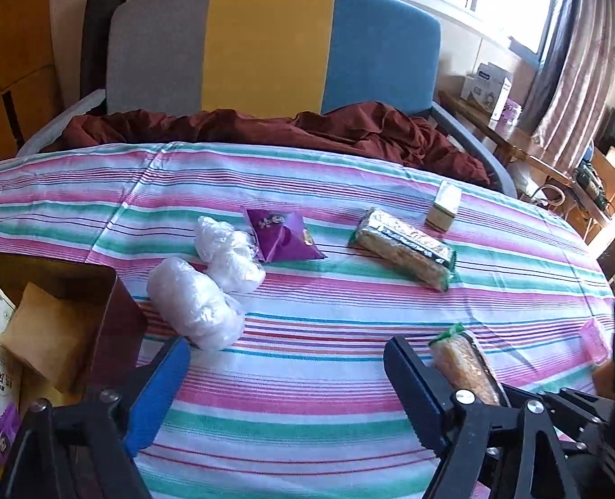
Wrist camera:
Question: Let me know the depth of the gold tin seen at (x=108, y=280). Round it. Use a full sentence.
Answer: From the lens, the gold tin seen at (x=108, y=280) is about 14cm away.

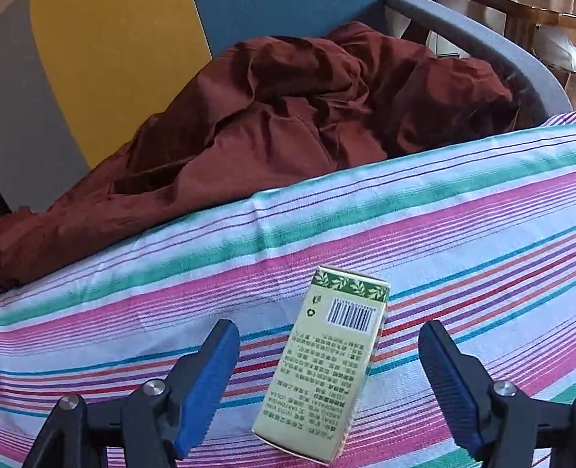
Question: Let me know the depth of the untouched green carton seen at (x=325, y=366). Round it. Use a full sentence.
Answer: From the lens, the untouched green carton seen at (x=325, y=366) is about 10cm away.

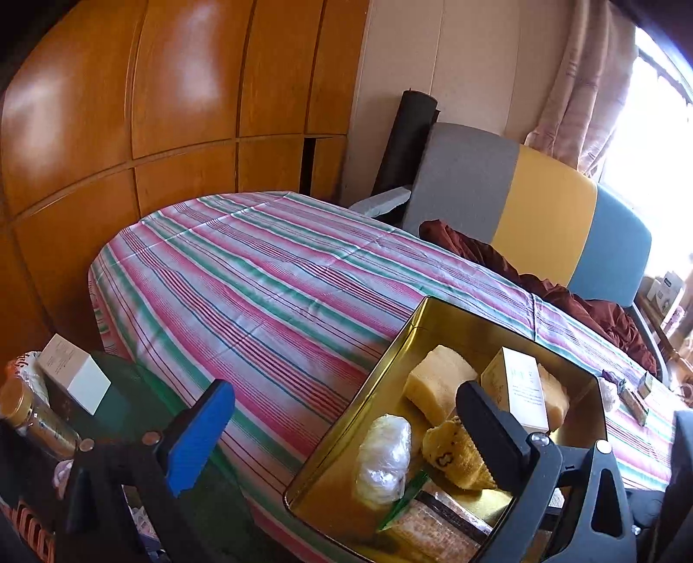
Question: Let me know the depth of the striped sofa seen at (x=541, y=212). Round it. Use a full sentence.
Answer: From the lens, the striped sofa seen at (x=541, y=212) is about 77cm away.

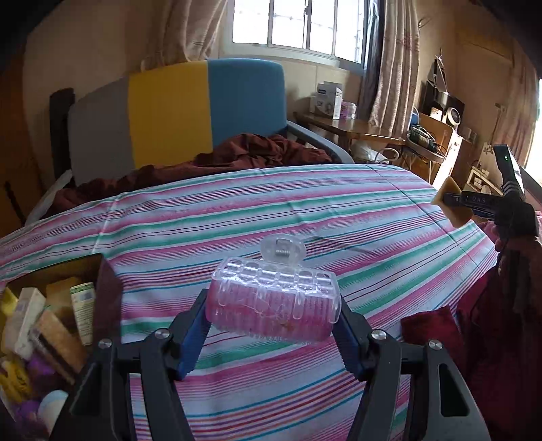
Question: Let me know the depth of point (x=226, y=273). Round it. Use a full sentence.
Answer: From the lens, point (x=226, y=273) is about 10cm away.

